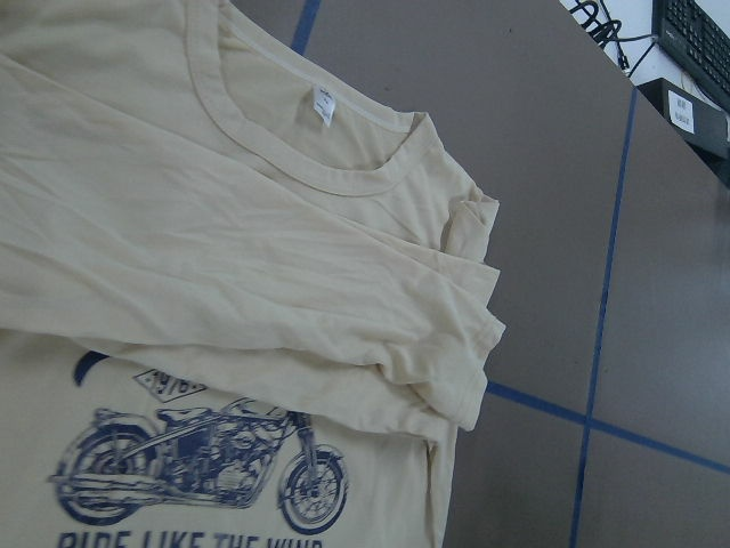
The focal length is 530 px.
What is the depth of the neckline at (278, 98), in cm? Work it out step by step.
Actual span ≈ 17.4 cm
Edge pixels: (186, 46), (407, 172)
Apparent span = sqrt((407 - 186)^2 + (172 - 46)^2) = 254 px
Depth = focal length * actual span / apparent span = 530 * 17.4 / 254 = 36.3 cm
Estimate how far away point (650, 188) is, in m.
0.645
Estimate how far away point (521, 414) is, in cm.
47.0
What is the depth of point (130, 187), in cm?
28.0
